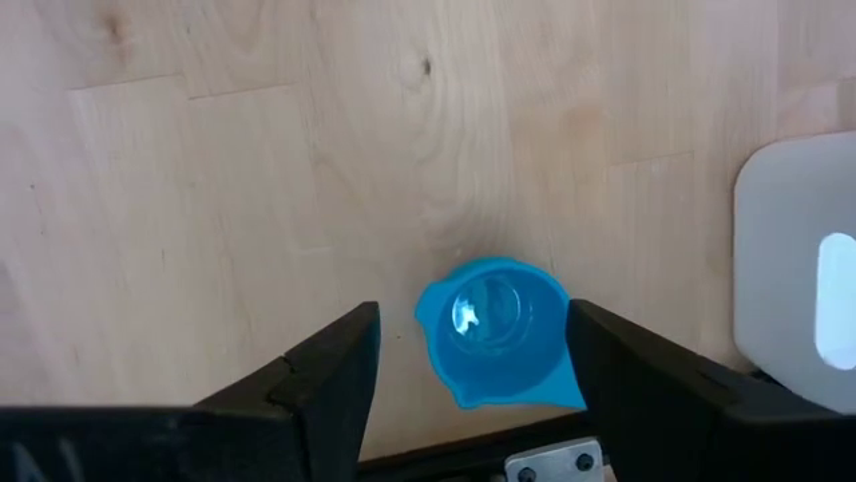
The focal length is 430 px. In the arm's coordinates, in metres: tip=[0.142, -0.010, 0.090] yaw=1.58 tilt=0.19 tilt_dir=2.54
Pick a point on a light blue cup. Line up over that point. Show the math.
Light blue cup: at (495, 328)
Spot straight below the gripper: (429, 239)
Gap right in the picture ≈ 0.034 m
Gap up in the picture ≈ -0.045 m
Picture right, in the arm's axes = (cos(yaw), sin(yaw)) = (cos(1.58), sin(1.58)) = (-0.009, 1.000)
Picture up, in the arm's axes = (-sin(yaw), cos(yaw)) = (-1.000, -0.009)
Move = gap right × picture right + gap up × picture up = 0.034 × (-0.009, 1.000) + (-0.045) × (-1.000, -0.009) = (0.045, 0.034) m
Goal = tip + move = (0.142, -0.010) + (0.045, 0.034) = (0.187, 0.024) m
Length of the move = √(0.045² + 0.034²) = 0.056 m
Lined up before moving (within 0.02 m)? 0.056 ≥ 0.02, so no
